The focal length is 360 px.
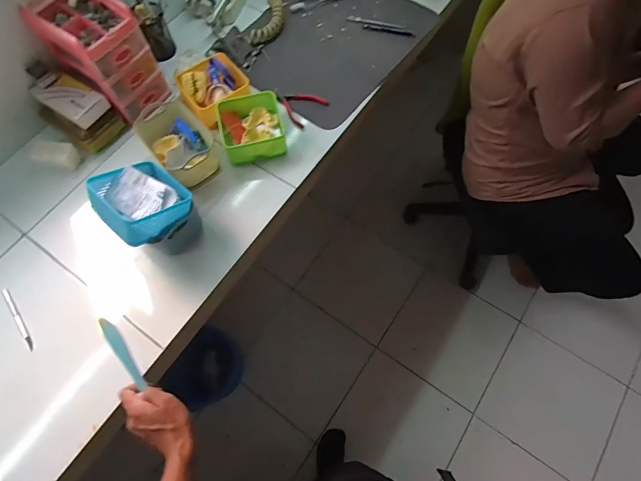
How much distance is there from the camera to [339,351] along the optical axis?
138.7 centimetres

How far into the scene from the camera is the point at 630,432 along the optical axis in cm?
127.0

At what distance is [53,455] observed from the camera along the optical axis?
0.734 meters

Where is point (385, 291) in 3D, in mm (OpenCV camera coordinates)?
(271, 217, 1506)

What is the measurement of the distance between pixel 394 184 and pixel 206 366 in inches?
39.97

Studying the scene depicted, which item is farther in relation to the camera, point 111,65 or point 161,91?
point 161,91

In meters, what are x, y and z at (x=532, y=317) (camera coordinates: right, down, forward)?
(0.821, 0.299, 1.408)

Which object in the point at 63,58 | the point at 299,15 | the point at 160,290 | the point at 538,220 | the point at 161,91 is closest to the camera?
the point at 160,290

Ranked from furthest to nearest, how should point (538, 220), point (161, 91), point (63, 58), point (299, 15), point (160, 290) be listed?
point (538, 220)
point (299, 15)
point (161, 91)
point (63, 58)
point (160, 290)

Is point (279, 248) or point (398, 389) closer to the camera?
point (398, 389)

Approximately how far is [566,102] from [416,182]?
0.711 metres

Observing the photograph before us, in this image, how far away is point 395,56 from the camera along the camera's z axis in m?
0.896

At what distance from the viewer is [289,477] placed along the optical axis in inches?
48.15

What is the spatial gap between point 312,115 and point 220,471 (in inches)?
46.86

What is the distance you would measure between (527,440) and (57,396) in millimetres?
1439

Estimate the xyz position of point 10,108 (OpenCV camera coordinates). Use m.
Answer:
(-0.735, -0.311, 0.833)

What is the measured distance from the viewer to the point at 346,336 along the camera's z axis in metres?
1.410

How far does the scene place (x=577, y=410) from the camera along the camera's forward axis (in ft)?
4.284

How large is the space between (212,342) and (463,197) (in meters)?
1.068

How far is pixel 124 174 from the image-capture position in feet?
2.093

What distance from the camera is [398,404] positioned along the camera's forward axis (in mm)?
1302

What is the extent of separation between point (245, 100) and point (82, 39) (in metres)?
0.331

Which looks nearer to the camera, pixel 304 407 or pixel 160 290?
pixel 160 290
